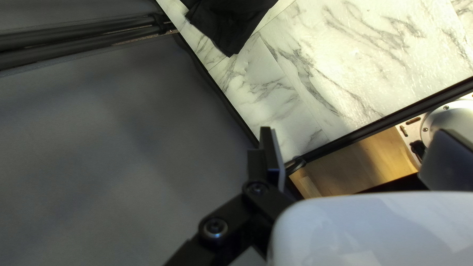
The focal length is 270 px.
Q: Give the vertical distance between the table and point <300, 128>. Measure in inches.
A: 0.0 in
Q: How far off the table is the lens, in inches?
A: 24.0 in
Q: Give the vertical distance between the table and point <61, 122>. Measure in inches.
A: 14.0 in
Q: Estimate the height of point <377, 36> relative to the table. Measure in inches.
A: 0.0 in
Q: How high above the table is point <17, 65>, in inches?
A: 13.3 in
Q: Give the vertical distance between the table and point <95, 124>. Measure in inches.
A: 12.5 in
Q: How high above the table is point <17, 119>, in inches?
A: 15.6 in
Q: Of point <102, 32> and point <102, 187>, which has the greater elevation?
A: Point <102, 187>
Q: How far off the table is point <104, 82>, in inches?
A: 9.7 in
